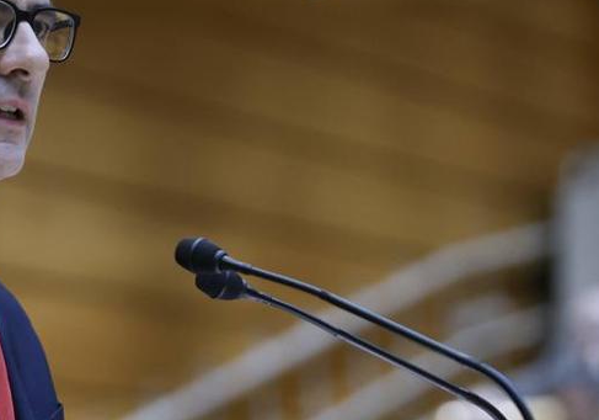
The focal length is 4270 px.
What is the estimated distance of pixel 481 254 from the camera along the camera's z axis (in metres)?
16.1

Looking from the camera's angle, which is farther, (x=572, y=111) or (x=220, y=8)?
(x=572, y=111)

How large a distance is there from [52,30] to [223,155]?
35.3 feet

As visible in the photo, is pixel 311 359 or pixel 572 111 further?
pixel 572 111

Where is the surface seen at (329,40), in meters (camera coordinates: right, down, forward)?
(0.10, -0.60, 14.99)

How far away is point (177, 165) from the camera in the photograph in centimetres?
1352

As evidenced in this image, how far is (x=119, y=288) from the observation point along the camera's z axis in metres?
12.9

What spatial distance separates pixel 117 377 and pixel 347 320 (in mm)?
823

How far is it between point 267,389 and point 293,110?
3.96ft

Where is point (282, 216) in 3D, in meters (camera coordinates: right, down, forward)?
(-0.06, 0.02, 14.34)

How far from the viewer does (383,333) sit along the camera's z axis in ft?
45.8

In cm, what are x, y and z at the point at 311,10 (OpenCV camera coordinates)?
(4, -68, 1459)

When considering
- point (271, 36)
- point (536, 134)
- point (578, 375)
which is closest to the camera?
point (578, 375)

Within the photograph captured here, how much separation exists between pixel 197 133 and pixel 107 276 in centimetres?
96

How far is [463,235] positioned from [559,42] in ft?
5.93

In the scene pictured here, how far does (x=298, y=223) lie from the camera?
14.5 metres

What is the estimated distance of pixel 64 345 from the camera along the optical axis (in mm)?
12515

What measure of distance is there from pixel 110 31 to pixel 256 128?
4.36 ft

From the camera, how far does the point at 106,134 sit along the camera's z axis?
13.0 metres

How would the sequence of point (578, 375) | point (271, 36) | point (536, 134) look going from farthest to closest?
point (536, 134) > point (271, 36) > point (578, 375)

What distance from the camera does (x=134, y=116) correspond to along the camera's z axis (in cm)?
1319

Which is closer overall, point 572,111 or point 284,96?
point 284,96

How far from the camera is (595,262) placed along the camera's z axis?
16819mm
